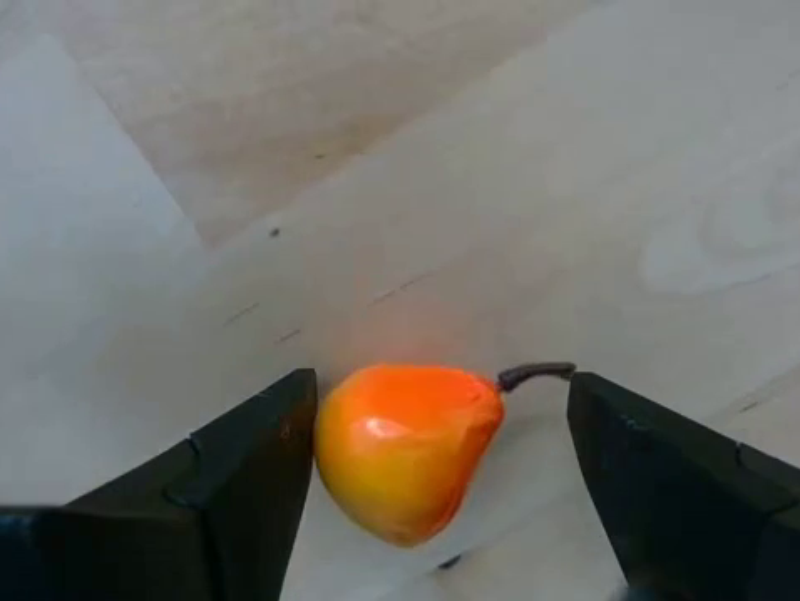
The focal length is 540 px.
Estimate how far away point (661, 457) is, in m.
0.073
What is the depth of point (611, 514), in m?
0.088
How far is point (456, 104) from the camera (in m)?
0.095
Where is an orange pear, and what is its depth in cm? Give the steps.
Pixel: (404, 451)
Opposite edges: (371, 366), (481, 457)
Span in the image = √((481 - 371)² + (457 - 366)²) = 143 px
Physical span ≈ 2.5 cm
Distance from the camera = focal length · physical span / span in the image = 540 · 2.5 / 143 = 9.4 cm
